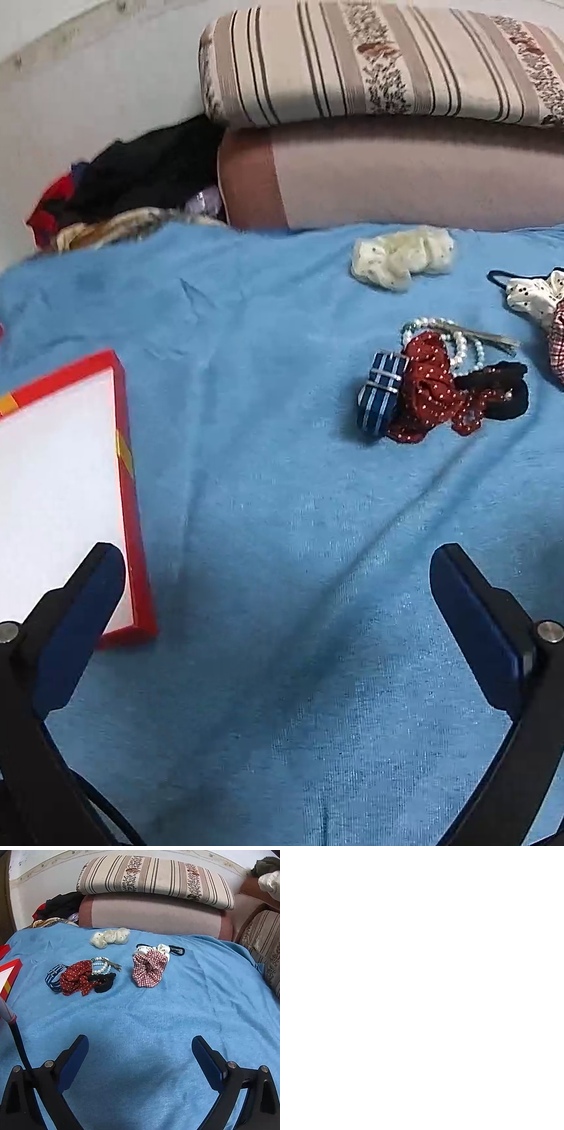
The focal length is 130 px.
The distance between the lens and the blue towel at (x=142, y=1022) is 21.9 cm.
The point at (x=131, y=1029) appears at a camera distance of 20.7 cm.
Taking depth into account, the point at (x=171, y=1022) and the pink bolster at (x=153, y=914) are 49.1 cm apart.
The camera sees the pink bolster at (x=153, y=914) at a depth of 52.0 cm.
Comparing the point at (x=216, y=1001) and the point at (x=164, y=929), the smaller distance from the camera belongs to the point at (x=216, y=1001).
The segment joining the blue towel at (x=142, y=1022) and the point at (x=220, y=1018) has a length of 15.7 cm.
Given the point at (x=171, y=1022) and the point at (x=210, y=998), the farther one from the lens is the point at (x=210, y=998).
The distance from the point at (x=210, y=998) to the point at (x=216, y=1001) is 1.6 cm.
